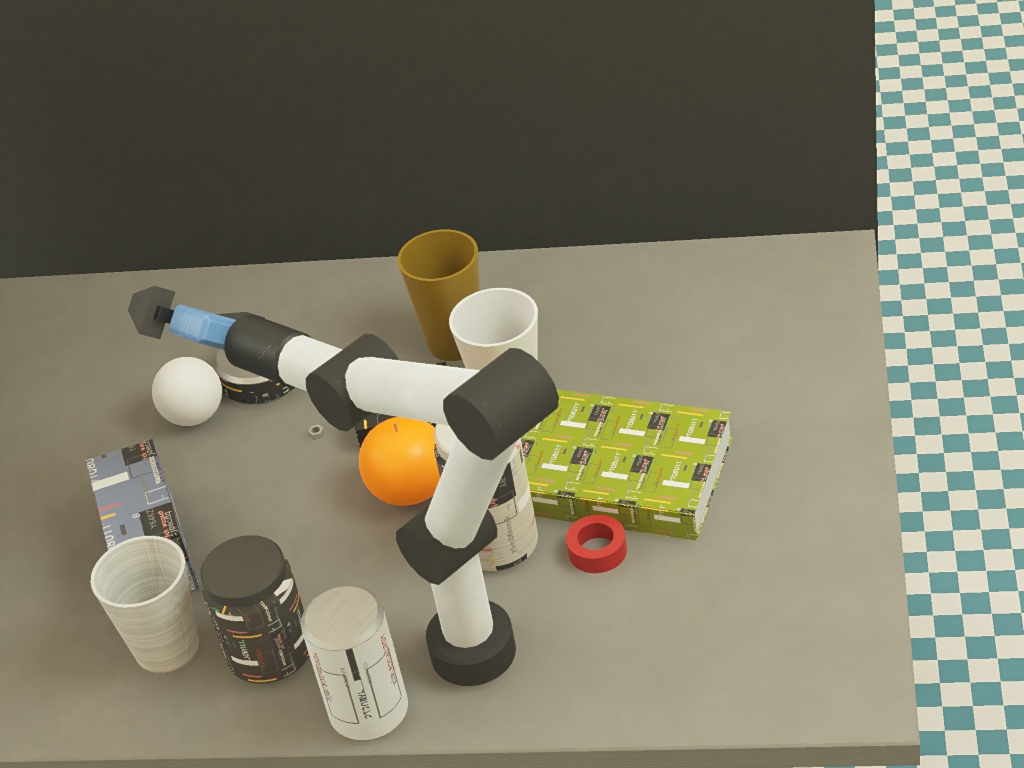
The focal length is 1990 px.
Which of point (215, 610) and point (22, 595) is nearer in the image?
point (215, 610)

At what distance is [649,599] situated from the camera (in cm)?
169.1

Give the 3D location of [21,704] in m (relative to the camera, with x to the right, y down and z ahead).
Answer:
(-0.418, 0.273, 1.699)

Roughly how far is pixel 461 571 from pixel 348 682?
0.124 meters

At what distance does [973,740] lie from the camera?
2.375 metres

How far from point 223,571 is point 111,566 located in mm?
119

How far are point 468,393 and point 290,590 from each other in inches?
14.16

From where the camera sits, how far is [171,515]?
5.695 ft

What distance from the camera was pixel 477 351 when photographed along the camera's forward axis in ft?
5.985

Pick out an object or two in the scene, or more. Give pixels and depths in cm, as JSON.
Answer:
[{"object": "cup", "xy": [439, 283], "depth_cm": 187.2}, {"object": "ball", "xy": [186, 391], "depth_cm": 188.8}]

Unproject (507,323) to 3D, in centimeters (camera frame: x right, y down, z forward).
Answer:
(-0.4, -5.8, 189.3)

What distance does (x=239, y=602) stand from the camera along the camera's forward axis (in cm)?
160.8

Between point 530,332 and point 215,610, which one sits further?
point 530,332

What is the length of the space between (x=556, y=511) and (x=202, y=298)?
520 mm

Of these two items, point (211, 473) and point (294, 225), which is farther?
point (294, 225)

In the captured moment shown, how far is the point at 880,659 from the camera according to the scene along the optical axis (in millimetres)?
1611

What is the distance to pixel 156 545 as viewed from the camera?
1689 mm

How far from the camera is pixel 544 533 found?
1.765 m
